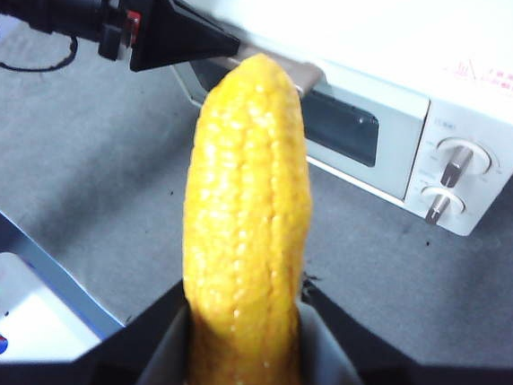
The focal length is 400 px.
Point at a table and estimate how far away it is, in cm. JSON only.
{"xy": [130, 173], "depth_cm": 53.4}
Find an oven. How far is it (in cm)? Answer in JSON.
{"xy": [400, 112], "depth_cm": 28.7}
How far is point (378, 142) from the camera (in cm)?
33.6
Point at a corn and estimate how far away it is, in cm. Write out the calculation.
Pixel: (243, 192)
Endpoints: (182, 238), (304, 242)
Span in the image = sqrt((304 - 182)^2 + (242 - 238)^2) = 122 px
True span: about 3.2 cm
Distance = focal length * true span / span in the image = 400 * 3.2 / 122 = 10.5 cm
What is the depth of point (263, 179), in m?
0.099
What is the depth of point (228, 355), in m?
0.099
